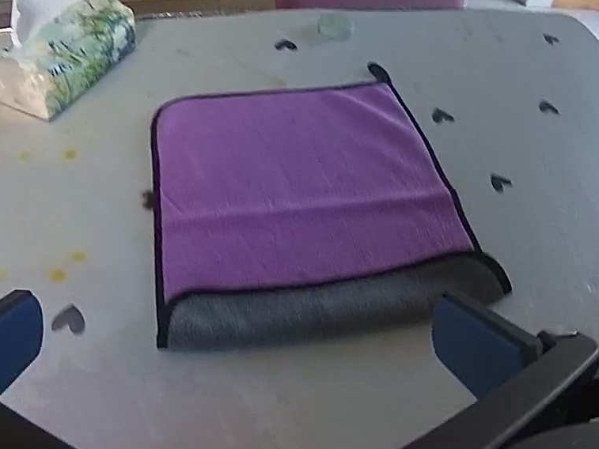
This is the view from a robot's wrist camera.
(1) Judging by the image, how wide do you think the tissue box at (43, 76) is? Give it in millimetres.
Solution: 89mm.
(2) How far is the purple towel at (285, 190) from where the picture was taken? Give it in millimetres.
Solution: 565mm.
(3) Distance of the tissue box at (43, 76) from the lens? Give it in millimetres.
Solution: 608mm.
